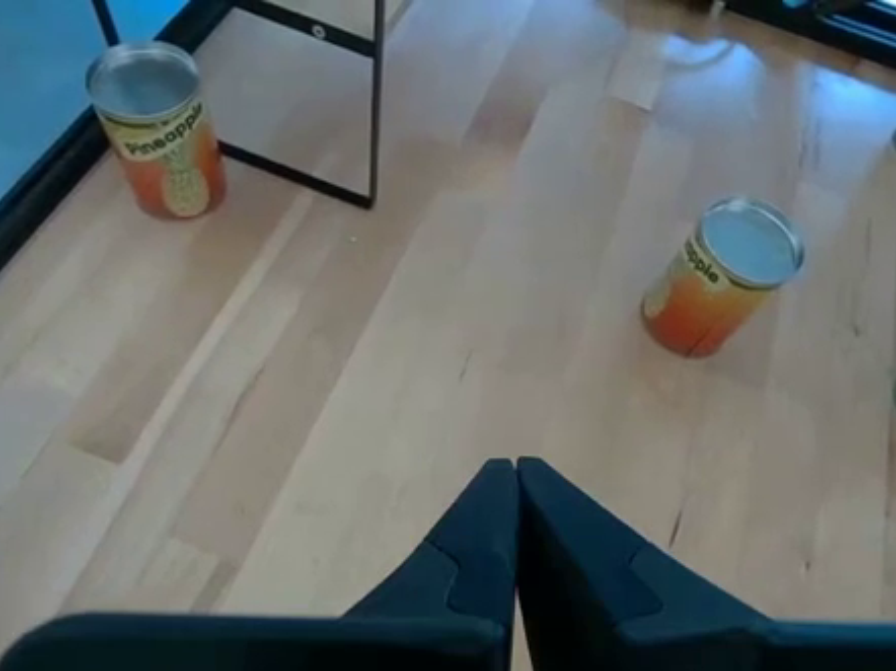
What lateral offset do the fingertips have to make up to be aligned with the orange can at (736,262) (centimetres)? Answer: From here, 16.5 cm to the right.
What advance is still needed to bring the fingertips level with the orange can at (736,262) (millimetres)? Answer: About 302 mm, forward only.
